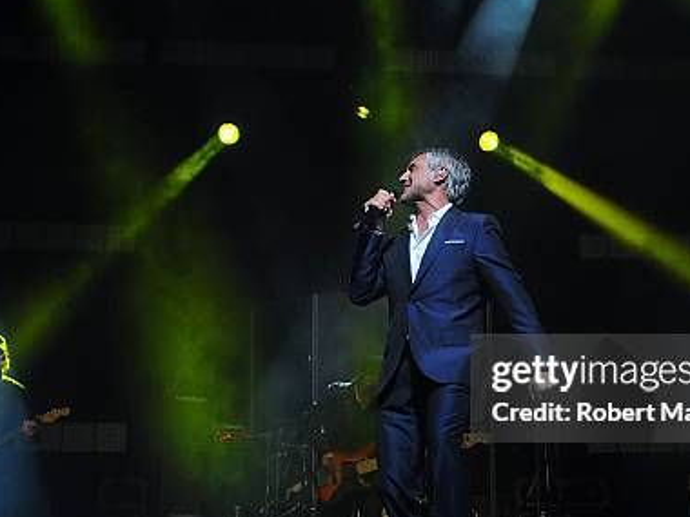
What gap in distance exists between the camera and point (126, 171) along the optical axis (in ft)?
30.9

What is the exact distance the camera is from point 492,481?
6725 millimetres

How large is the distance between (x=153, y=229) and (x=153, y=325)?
86 cm

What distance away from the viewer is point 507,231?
9822mm

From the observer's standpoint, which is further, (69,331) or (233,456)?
(69,331)

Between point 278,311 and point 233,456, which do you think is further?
point 278,311

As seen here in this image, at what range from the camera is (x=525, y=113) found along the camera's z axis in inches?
365

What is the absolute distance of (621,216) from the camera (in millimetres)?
9636

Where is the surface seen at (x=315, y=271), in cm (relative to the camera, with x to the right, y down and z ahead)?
(-27, 12, 975)

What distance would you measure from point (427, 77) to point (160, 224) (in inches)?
106

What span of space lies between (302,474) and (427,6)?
3906 millimetres

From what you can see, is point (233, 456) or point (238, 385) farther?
point (238, 385)

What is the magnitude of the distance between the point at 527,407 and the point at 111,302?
379 cm

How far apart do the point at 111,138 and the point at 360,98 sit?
2189mm

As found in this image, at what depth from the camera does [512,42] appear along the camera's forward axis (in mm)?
8952

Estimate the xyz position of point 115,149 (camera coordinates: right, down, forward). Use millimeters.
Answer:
(-1999, -948, 9367)

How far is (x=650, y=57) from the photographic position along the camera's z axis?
9118mm

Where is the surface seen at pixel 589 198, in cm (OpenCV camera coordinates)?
(220, -54, 959)

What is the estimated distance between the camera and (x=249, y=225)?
9.70 metres

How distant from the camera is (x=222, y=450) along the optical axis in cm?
804

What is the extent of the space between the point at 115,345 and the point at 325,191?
7.65ft
